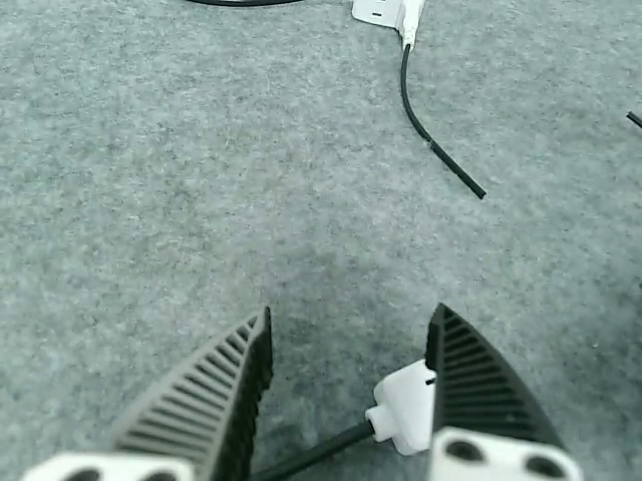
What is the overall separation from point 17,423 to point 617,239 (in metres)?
0.303

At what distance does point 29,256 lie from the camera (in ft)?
0.659

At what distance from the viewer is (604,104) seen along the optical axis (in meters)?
0.333

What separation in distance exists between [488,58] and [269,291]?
0.860 ft

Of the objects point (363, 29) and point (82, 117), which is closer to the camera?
point (82, 117)

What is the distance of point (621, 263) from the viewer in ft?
0.817

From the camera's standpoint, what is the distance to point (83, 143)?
24.2cm

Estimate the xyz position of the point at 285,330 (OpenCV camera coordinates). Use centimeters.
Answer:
(-1.5, 3.9, 19.8)

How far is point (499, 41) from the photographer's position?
1.192 feet

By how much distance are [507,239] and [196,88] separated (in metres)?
0.204

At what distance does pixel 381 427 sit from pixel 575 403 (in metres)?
0.094

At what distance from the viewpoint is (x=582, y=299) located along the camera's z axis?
0.231 m

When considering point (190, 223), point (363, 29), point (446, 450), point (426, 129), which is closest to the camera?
point (446, 450)

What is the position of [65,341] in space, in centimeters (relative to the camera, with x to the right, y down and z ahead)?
(-10.2, 4.0, 18.3)

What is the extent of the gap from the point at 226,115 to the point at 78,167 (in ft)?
0.282

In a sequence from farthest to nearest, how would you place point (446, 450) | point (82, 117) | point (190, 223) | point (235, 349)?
point (82, 117) > point (190, 223) > point (235, 349) > point (446, 450)

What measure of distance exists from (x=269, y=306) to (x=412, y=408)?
75 mm

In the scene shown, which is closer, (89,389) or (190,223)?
(89,389)

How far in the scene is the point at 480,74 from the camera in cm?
33.3

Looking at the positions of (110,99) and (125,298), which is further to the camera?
(110,99)

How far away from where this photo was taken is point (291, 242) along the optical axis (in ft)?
0.738

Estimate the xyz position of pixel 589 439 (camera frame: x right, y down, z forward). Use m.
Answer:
(0.114, 0.083, 0.190)

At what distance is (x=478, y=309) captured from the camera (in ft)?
0.718
